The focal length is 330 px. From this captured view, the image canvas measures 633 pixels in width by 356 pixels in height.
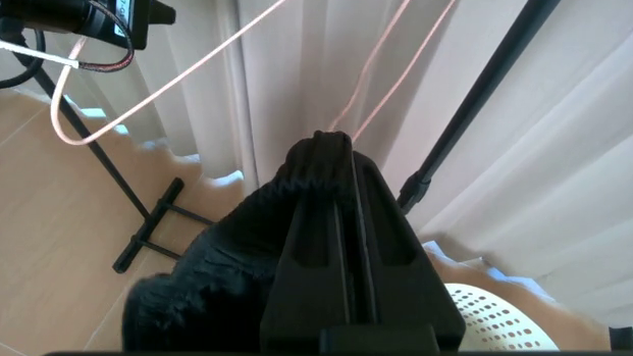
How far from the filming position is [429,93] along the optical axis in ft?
2.15

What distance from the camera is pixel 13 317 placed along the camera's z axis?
999 mm

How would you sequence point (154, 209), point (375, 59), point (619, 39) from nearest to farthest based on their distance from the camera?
point (619, 39) < point (375, 59) < point (154, 209)

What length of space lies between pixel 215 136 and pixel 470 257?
92.6 centimetres

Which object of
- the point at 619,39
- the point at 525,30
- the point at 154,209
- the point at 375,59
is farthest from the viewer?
the point at 154,209

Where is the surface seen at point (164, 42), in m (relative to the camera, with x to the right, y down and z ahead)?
(-0.365, -0.325, 0.781)

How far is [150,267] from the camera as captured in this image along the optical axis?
1.13 m

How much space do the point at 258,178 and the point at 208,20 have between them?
587 mm

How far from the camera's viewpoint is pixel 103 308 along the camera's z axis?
3.423 ft

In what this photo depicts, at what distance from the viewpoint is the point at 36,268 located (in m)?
1.08

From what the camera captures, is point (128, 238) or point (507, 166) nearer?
point (507, 166)

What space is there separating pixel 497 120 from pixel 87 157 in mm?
1431

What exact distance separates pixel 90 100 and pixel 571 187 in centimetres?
146.9

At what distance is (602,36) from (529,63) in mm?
93

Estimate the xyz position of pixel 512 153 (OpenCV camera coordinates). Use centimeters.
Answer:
(40.3, -5.1, 67.7)

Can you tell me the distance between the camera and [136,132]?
1233 millimetres

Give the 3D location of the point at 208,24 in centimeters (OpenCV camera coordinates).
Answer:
(-23.4, -33.0, 70.4)

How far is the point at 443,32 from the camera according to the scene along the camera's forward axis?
550 mm

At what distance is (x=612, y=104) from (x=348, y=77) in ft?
1.49

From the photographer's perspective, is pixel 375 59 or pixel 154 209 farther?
pixel 154 209

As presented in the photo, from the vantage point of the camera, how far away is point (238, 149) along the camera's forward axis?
1113 mm

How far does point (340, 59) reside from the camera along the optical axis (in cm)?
68.2
